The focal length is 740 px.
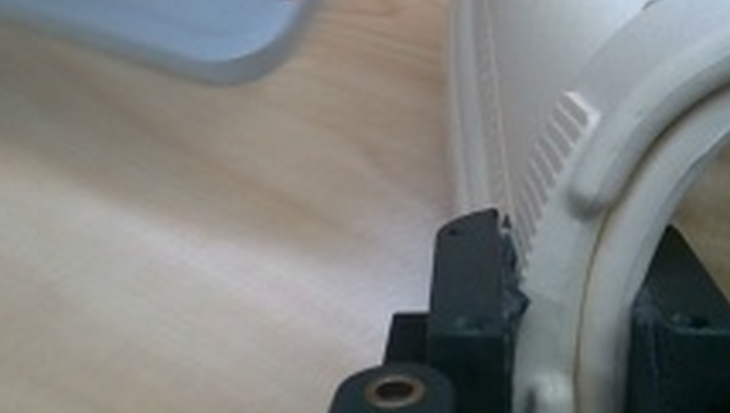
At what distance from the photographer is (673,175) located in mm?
80

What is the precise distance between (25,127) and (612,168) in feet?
0.69

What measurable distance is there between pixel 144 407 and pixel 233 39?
0.11m

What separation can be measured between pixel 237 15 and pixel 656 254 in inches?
7.31

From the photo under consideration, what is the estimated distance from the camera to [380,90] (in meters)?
0.23

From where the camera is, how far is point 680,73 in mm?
76

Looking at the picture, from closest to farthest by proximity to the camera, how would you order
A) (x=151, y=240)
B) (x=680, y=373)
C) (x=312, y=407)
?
(x=680, y=373)
(x=312, y=407)
(x=151, y=240)

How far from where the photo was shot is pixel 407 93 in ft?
0.76

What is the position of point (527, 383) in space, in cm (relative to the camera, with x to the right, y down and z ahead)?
(1.9, 2.1, 8.5)

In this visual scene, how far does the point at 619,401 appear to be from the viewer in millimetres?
83

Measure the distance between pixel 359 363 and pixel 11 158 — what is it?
124 mm

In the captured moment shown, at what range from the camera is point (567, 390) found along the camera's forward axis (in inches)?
3.25

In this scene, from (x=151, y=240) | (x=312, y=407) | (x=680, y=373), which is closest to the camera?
(x=680, y=373)

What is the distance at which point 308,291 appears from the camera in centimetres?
20.9

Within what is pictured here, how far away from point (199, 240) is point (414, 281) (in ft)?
0.21

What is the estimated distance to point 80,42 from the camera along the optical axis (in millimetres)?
255

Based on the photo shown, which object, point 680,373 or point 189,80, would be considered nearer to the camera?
point 680,373

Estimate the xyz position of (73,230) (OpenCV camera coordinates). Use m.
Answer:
(-0.082, 0.007, 0.227)

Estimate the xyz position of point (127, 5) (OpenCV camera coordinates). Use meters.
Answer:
(-0.073, -0.064, 0.252)

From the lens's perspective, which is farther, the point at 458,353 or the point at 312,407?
the point at 312,407

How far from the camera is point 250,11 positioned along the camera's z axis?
0.800ft

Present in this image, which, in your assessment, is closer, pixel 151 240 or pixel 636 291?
pixel 636 291

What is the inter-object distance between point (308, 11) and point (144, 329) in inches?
4.34
